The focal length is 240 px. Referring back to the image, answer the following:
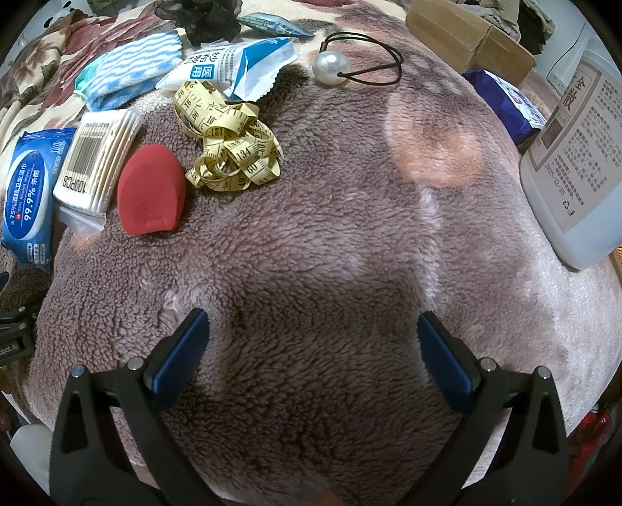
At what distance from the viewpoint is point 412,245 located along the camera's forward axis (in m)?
0.114

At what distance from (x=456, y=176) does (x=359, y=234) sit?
77mm

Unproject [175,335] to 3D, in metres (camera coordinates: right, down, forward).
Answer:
(-0.053, 0.035, 0.082)

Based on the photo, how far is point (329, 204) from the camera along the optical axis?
0.383 ft

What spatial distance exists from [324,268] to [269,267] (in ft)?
0.084

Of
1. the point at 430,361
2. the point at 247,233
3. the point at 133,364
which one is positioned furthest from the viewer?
the point at 247,233

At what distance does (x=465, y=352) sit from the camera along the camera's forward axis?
0.226ft

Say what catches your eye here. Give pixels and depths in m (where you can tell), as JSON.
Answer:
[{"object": "pearl hair tie", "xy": [331, 66]}, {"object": "red sponge", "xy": [152, 191]}, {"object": "white jug", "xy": [579, 155]}, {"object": "gauze packet", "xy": [233, 65], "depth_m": 0.117}, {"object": "striped cloth", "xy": [131, 70]}, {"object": "tangled tape measure", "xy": [229, 152]}]

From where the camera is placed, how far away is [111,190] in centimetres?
10.8

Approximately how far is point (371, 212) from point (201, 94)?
0.110 meters

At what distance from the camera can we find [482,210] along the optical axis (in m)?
0.120

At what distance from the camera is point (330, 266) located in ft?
0.363

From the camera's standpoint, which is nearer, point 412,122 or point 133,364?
point 133,364

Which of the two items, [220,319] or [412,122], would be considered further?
[412,122]

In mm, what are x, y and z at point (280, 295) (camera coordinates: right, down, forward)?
(-12, 21, 108)

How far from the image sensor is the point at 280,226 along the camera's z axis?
11.4 cm

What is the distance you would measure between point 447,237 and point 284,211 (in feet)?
0.291

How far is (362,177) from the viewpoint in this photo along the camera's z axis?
121 millimetres
